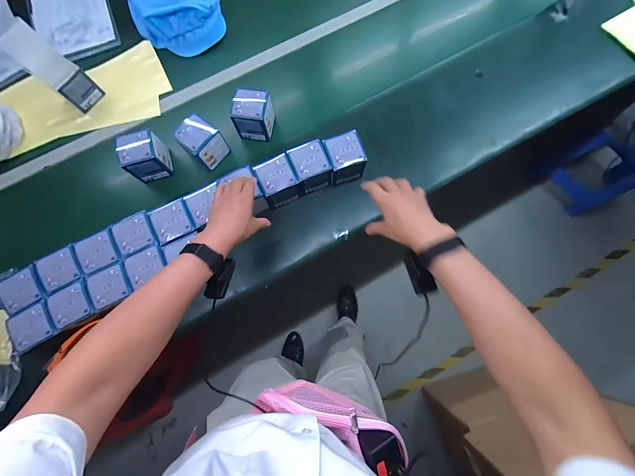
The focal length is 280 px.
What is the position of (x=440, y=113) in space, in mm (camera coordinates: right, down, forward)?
(346, -350, 792)

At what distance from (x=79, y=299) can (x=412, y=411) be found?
50.47 inches

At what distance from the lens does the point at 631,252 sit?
1.351 meters

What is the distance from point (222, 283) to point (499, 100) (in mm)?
905

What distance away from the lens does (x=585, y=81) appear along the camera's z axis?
2.645ft

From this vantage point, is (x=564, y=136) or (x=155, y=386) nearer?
(x=155, y=386)

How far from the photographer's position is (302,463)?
0.286 metres

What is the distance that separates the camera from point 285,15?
979mm

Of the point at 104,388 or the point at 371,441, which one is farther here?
the point at 371,441

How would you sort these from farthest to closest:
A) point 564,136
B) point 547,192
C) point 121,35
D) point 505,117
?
point 547,192 → point 564,136 → point 121,35 → point 505,117

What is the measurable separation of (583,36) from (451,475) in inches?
61.31

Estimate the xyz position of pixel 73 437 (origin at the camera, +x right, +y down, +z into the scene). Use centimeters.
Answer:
(-20.1, 16.5, 23.3)

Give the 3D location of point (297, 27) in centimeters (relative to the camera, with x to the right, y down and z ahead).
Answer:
(-7.0, -75.4, 101.1)

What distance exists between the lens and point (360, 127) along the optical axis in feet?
2.523

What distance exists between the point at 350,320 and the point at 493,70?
99.7cm

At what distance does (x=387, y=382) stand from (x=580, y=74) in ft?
4.229

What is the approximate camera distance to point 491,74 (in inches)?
32.35

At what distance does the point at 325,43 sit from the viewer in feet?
3.900

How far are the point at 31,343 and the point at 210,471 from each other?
589 mm

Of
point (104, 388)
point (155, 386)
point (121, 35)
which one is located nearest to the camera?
point (104, 388)

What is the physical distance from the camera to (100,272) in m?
0.599

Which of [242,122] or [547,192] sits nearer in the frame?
[242,122]

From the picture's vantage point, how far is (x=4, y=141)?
788 mm
